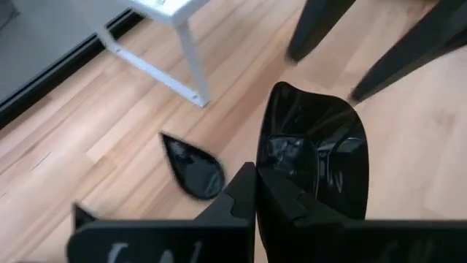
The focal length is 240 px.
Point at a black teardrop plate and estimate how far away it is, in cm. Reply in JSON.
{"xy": [197, 168], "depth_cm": 25.0}
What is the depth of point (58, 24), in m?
0.442
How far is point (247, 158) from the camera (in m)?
0.272
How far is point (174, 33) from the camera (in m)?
0.392
